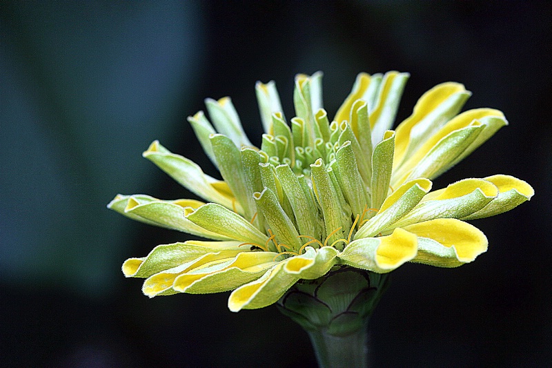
> Distance from the green petal at x=174, y=256 to the green flower stem at x=340, y=349, in centimeters? Roughly is fine. Answer in a sentence.
The direct distance between the green flower stem at x=340, y=349 and the green petal at x=174, y=256 works out to 3 cm.
> Estimate depth: the green petal at x=174, y=256. In centimeters, please. Roughly is fine. Answer in a sentence.
The range from the camera to the green petal at x=174, y=256 is 11 cm.
